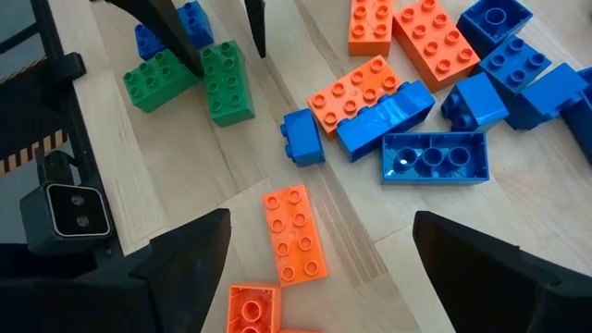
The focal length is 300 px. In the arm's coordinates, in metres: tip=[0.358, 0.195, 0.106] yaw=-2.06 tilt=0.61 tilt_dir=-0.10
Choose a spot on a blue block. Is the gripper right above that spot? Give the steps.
Blue block: at (428, 158)
Where the gripper would land: (353, 224)
Gap right in the picture ~ 0.051 m
Gap up in the picture ~ 0.042 m
Picture right, in the arm's axes = (cos(yaw), sin(yaw)) = (cos(-2.06), sin(-2.06)) = (-0.470, -0.883)
Picture up, in the arm's axes = (-sin(yaw), cos(yaw)) = (0.883, -0.470)
Move = gap right * picture right + gap up * picture up = 0.051 * (-0.470, -0.883) + 0.042 * (0.883, -0.470) = (0.013, -0.065) m
New position = tip + move = (0.358, 0.195) + (0.013, -0.065) = (0.371, 0.130) m
Length of the move = sqrt(0.013**2 + (-0.065)**2) = 0.066 m
Lined up (within 0.02 m)? 0.066 >= 0.02, so no
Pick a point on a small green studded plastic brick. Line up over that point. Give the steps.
Small green studded plastic brick: at (161, 78)
Where the gripper would land: (353, 224)
Gap right in the picture ~ -0.153 m
Gap up in the picture ~ 0.121 m
Picture right, in the arm's axes = (cos(yaw), sin(yaw)) = (cos(-2.06), sin(-2.06)) = (-0.470, -0.883)
Picture up, in the arm's axes = (-sin(yaw), cos(yaw)) = (0.883, -0.470)
Move = gap right * picture right + gap up * picture up = -0.153 * (-0.470, -0.883) + 0.121 * (0.883, -0.470) = (0.179, 0.078) m
New position = tip + move = (0.358, 0.195) + (0.179, 0.078) = (0.537, 0.273) m
Length of the move = sqrt(0.179**2 + 0.078**2) = 0.195 m
Lined up before the move (within 0.02 m)? 0.195 >= 0.02, so no
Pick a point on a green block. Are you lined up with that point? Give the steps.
Green block: at (223, 59)
Where the gripper would land: (353, 224)
Gap right in the picture ~ -0.097 m
Gap up in the picture ~ 0.131 m
Picture right, in the arm's axes = (cos(yaw), sin(yaw)) = (cos(-2.06), sin(-2.06)) = (-0.470, -0.883)
Picture up, in the arm's axes = (-sin(yaw), cos(yaw)) = (0.883, -0.470)
Move = gap right * picture right + gap up * picture up = -0.097 * (-0.470, -0.883) + 0.131 * (0.883, -0.470) = (0.161, 0.024) m
New position = tip + move = (0.358, 0.195) + (0.161, 0.024) = (0.519, 0.219) m
Length of the move = sqrt(0.161**2 + 0.024**2) = 0.163 m
Lined up (within 0.02 m)? 0.163 >= 0.02, so no
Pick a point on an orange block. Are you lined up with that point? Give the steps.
Orange block: at (437, 47)
Where the gripper would land: (353, 224)
Gap right in the picture ~ 0.064 m
Gap up in the picture ~ 0.121 m
Picture right, in the arm's axes = (cos(yaw), sin(yaw)) = (cos(-2.06), sin(-2.06)) = (-0.470, -0.883)
Picture up, in the arm's axes = (-sin(yaw), cos(yaw)) = (0.883, -0.470)
Move = gap right * picture right + gap up * picture up = 0.064 * (-0.470, -0.883) + 0.121 * (0.883, -0.470) = (0.077, -0.113) m
New position = tip + move = (0.358, 0.195) + (0.077, -0.113) = (0.435, 0.082) m
Length of the move = sqrt(0.077**2 + (-0.113)**2) = 0.137 m
Lined up (within 0.02 m)? 0.137 >= 0.02, so no
